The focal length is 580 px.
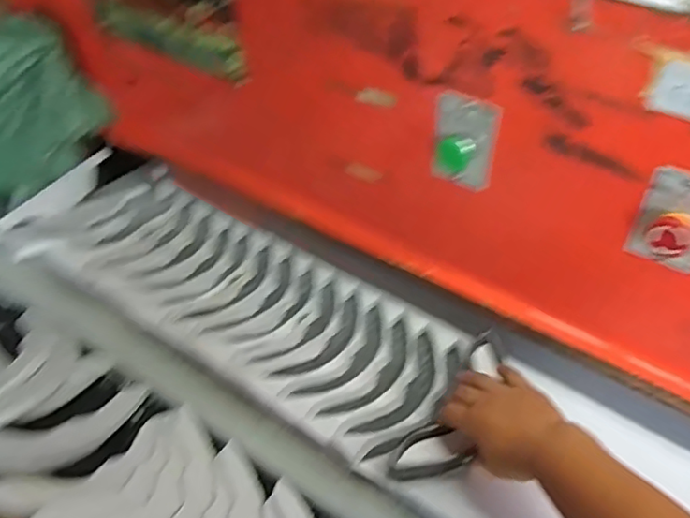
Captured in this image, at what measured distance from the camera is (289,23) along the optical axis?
648 mm

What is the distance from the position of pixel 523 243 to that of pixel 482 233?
4.8 centimetres

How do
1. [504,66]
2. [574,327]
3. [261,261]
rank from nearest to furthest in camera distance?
[504,66]
[574,327]
[261,261]

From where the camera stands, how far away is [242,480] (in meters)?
0.61

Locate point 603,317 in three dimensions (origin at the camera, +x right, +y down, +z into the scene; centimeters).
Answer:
(29.4, 6.6, 63.2)

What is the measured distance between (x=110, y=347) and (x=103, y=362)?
0.062 feet

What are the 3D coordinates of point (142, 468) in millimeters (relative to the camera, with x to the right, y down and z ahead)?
(-211, 221, 611)

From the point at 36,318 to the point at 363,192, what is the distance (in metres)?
0.46

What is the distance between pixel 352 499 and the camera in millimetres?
577

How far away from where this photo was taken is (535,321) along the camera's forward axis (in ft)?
2.19

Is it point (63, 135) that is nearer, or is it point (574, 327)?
point (574, 327)

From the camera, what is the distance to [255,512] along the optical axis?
58.0 centimetres

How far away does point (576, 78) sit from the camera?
486mm

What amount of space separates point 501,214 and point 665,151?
7.66 inches

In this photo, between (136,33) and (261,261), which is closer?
(261,261)

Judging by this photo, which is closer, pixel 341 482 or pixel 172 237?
pixel 341 482

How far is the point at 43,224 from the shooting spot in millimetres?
913

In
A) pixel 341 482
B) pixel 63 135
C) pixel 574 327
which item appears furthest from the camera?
pixel 63 135

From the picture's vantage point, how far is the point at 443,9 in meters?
0.52

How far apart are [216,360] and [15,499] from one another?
24.0 centimetres

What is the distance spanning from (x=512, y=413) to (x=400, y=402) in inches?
6.81

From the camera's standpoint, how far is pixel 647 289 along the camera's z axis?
0.59 metres

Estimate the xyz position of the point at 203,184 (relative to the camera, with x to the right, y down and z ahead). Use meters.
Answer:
(-0.219, -0.114, 0.958)
